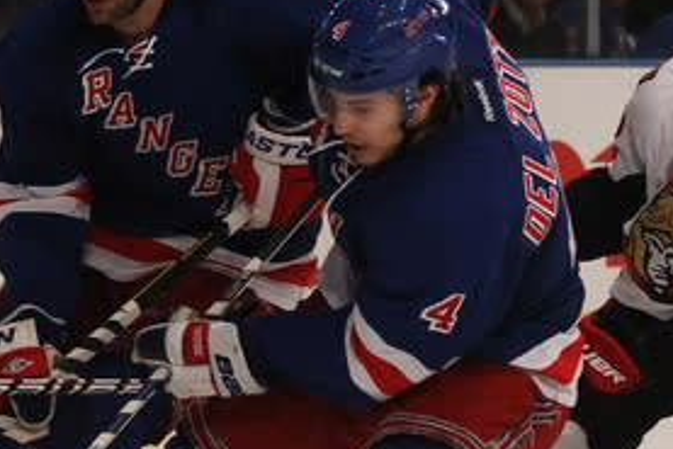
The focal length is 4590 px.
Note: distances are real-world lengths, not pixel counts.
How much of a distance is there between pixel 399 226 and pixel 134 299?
84cm

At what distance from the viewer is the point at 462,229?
16.2 ft

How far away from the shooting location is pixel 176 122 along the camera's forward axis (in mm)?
5787

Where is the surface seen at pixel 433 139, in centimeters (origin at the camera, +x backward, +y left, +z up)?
(-505, -11, 9)

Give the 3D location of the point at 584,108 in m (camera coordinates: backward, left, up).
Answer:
(-12.37, -0.67, 0.31)

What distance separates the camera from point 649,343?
602 cm

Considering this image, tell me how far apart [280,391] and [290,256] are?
3.04 ft

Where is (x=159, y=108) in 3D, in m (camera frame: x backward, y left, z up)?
(-5.76, 0.22, 0.15)

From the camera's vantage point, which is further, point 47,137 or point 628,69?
point 628,69

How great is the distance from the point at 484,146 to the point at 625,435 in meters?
1.11

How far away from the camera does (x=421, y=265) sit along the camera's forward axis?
494cm

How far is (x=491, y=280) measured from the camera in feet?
16.4

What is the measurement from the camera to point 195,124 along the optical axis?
581 cm

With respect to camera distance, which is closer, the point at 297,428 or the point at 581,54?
the point at 297,428

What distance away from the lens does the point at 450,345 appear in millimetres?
5023

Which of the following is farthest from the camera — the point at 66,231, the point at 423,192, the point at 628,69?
the point at 628,69

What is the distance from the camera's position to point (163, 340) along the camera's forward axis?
5.31 meters

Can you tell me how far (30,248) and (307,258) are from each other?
0.65m

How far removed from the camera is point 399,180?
5014 mm

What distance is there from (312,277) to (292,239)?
0.19 m

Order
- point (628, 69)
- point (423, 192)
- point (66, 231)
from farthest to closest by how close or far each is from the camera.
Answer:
1. point (628, 69)
2. point (66, 231)
3. point (423, 192)

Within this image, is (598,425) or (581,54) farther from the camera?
(581,54)

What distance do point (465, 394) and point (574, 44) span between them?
754cm
